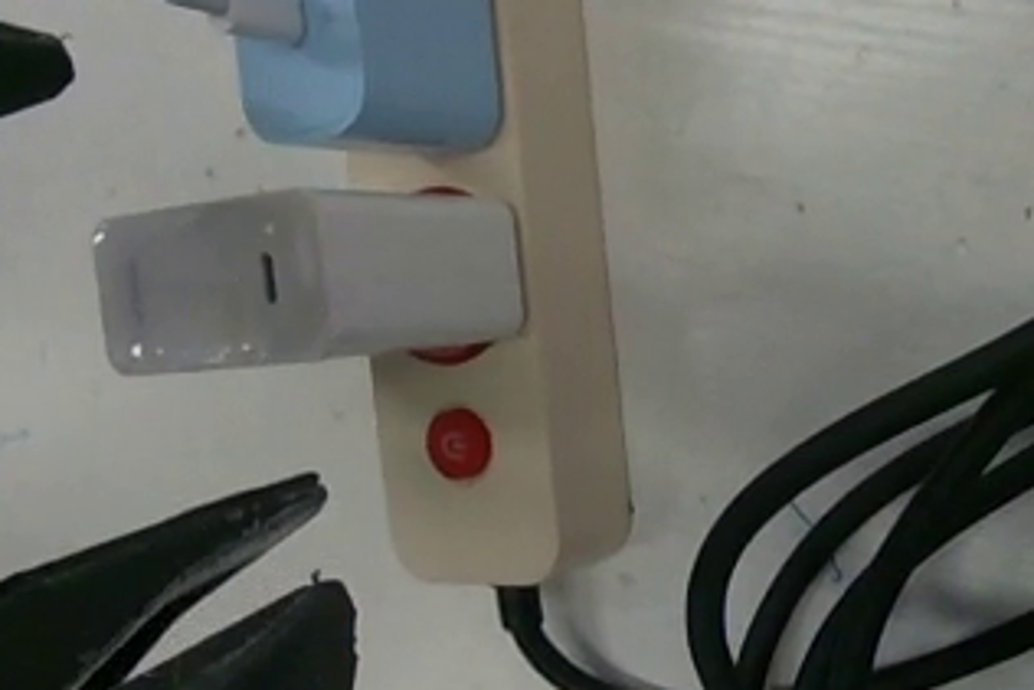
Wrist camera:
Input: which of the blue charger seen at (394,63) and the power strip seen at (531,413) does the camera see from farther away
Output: the power strip
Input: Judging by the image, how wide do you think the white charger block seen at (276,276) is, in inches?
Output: 1.1 inches
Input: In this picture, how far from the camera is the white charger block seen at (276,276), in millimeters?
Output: 213 millimeters
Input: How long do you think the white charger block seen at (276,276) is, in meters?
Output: 0.076 meters
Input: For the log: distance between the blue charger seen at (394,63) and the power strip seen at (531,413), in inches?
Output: 2.9 inches
